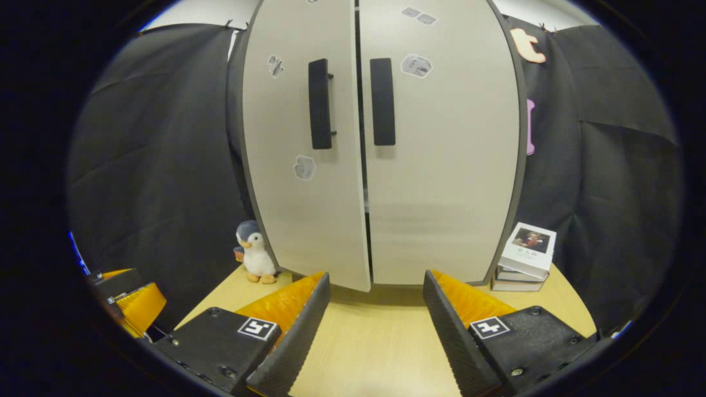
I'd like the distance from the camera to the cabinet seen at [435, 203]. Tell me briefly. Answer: That's 12.3 inches.
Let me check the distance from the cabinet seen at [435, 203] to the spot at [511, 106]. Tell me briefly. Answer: Just about 8.7 inches.
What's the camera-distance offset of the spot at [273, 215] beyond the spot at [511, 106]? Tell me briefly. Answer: Around 8.1 inches deeper.
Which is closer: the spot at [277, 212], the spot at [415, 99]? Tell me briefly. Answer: The spot at [415, 99] is nearer.
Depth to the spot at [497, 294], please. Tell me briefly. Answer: 17.0 inches from the camera.
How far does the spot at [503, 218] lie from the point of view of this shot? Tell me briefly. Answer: About 11.5 inches.
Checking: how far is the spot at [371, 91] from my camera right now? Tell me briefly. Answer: Somewhere near 10.2 inches.
